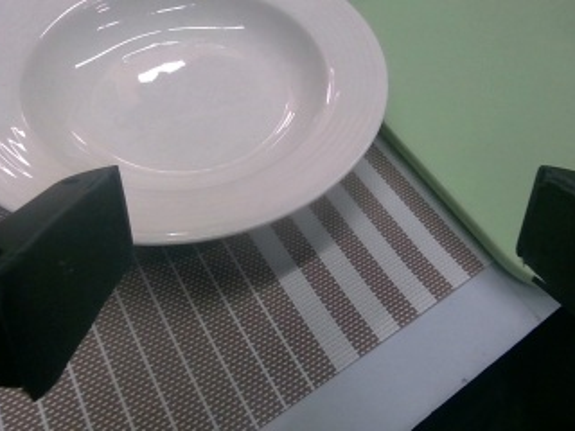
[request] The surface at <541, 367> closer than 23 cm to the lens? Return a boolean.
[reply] True
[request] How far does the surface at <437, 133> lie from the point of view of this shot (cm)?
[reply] It's roughly 22.8 cm from the lens.
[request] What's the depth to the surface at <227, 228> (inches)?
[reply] Around 6.0 in.
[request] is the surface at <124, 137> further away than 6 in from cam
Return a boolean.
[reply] True
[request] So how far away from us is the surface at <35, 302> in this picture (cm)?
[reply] Somewhere near 6.1 cm.
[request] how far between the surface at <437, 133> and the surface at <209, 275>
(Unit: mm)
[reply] 154 mm
